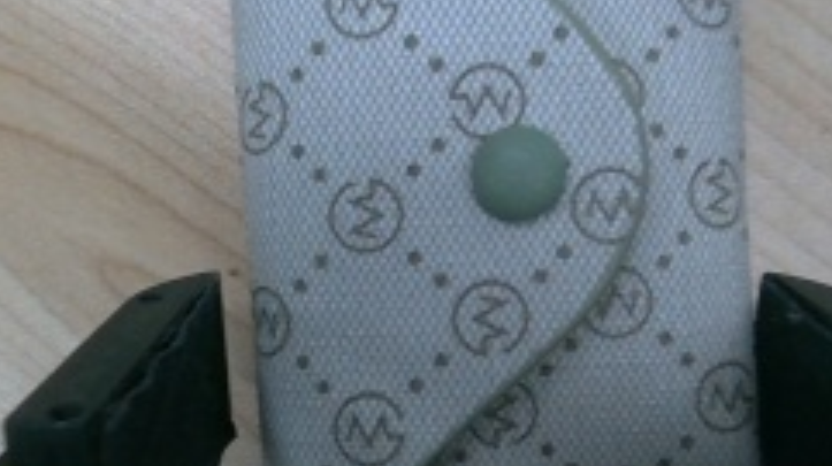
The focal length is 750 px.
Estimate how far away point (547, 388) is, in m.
0.09
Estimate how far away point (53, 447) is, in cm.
6.1
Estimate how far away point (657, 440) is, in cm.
9.0
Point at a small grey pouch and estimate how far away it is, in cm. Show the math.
Location: (488, 181)
Edge pixels: (248, 212), (742, 192)
Apparent span = √((742 - 248)² + (212 - 192)²) = 494 px
Real span ≈ 6.0 cm
Distance = focal length · real span / apparent span = 750 · 6.0 / 494 = 9.1 cm
